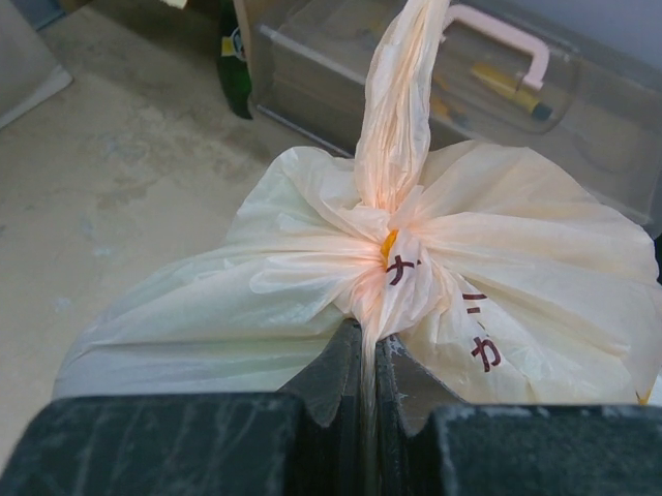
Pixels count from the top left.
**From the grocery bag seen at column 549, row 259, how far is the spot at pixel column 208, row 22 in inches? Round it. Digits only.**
28

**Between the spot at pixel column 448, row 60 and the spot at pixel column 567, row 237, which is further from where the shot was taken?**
spot at pixel column 448, row 60

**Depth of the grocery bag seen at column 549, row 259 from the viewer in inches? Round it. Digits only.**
6

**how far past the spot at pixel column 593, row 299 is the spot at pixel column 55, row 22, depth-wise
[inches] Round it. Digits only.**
22

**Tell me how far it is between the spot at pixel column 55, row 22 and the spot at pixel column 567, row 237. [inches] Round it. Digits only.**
32

